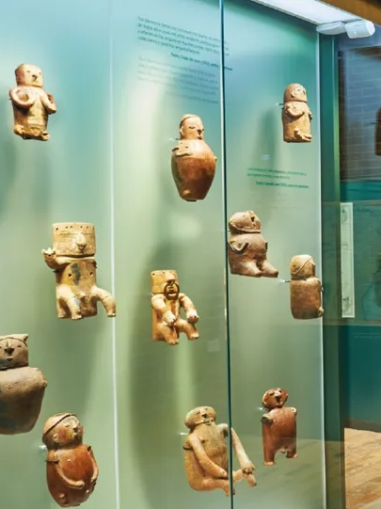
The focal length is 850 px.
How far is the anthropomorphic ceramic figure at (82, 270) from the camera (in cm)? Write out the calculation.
Edge pixels: (65, 222), (88, 317)
Actual size ≈ 31.9 cm
Size in the image = sqrt((88 - 65)^2 + (317 - 222)^2) = 98 px
Distance from the camera = focal length * actual size / size in the image = 850 * 31.9 / 98 = 276.7 cm
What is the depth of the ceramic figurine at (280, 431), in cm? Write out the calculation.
Edge pixels: (274, 388), (274, 464)
Actual size ≈ 31.9 cm
Size in the image = 464 - 388 = 76 px
Distance from the camera = focal length * actual size / size in the image = 850 * 31.9 / 76 = 356.8 cm
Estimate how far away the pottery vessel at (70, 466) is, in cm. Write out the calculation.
Edge pixels: (65, 413), (75, 506)
Actual size ≈ 29.7 cm
Size in the image = sqrt((75 - 65)^2 + (506 - 413)^2) = 94 px
Distance from the camera = focal length * actual size / size in the image = 850 * 29.7 / 94 = 268.6 cm
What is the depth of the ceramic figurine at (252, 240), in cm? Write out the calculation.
Edge pixels: (244, 211), (255, 277)
Actual size ≈ 26.4 cm
Size in the image = sqrt((255 - 244)^2 + (277 - 211)^2) = 67 px
Distance from the camera = focal length * actual size / size in the image = 850 * 26.4 / 67 = 334.9 cm
